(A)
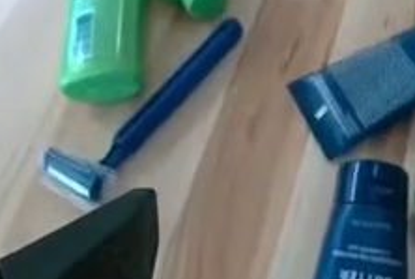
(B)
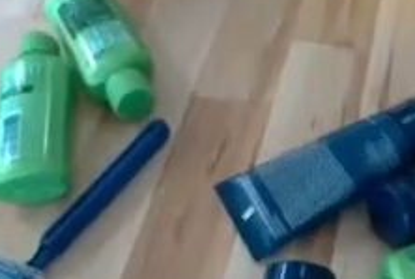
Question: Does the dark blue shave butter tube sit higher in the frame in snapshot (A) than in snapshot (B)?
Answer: yes

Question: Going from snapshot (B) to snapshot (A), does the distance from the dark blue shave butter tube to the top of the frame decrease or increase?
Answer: decrease

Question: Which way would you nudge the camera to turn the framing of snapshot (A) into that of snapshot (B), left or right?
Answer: right

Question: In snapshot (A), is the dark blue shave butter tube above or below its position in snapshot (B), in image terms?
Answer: above

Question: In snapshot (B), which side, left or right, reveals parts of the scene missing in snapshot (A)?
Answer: right

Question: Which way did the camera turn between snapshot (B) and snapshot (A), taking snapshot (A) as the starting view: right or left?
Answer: right

